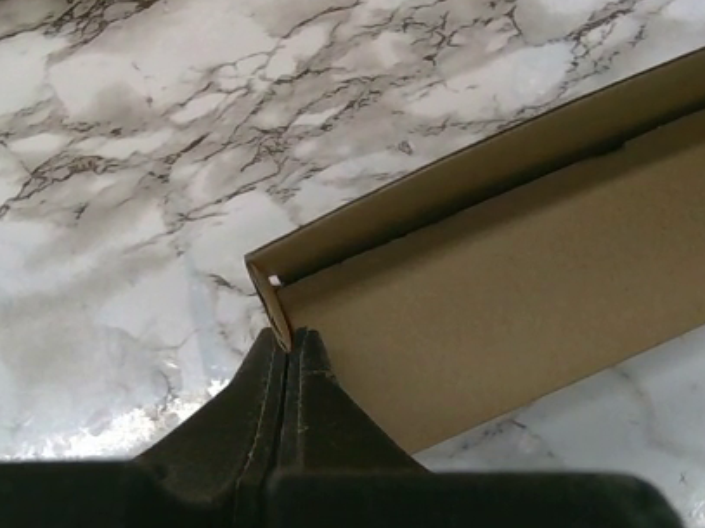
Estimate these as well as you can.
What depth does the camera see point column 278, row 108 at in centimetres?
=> 27.9 cm.
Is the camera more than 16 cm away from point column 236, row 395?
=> No.
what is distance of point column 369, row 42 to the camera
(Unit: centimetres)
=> 28.9 cm.
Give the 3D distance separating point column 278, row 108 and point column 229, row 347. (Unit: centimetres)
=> 10.0 cm.
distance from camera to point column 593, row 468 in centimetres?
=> 24.8 cm.
